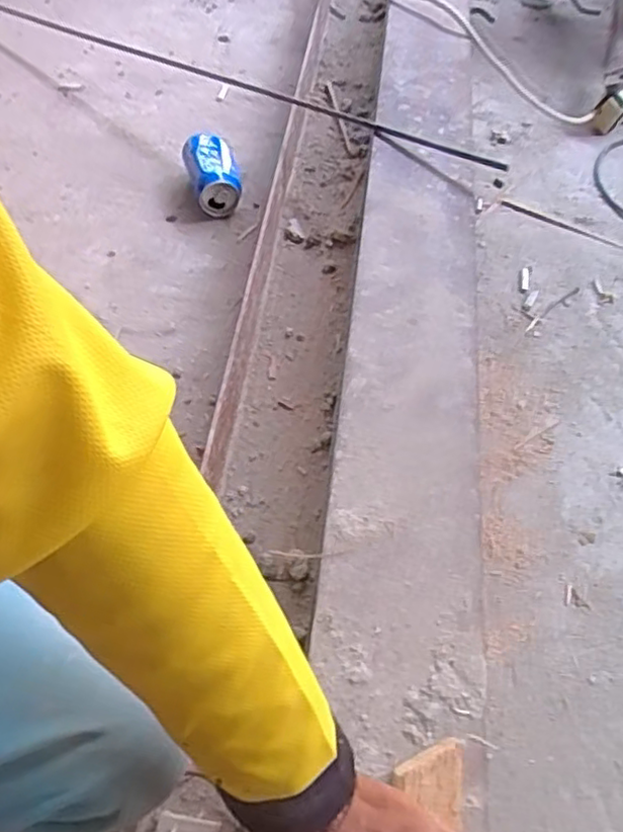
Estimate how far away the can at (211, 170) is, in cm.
88.9
